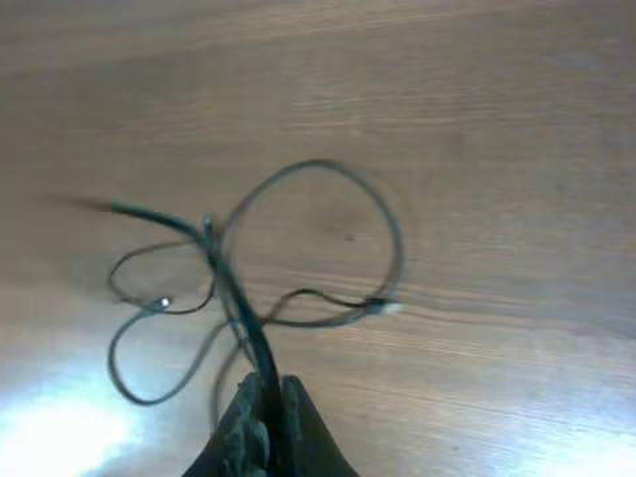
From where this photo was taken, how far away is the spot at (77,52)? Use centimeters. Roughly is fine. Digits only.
49

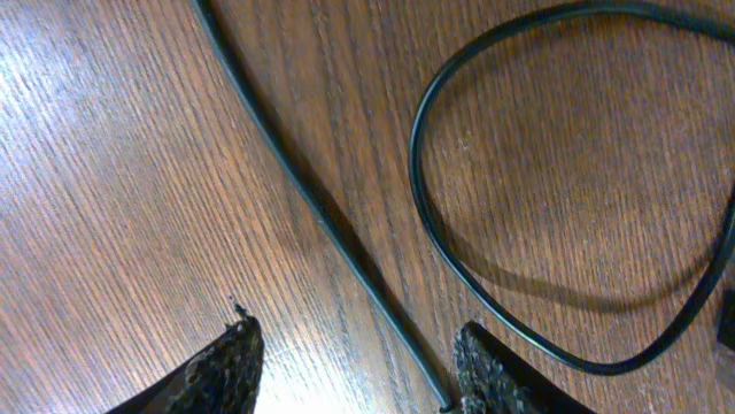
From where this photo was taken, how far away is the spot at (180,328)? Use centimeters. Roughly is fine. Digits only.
12

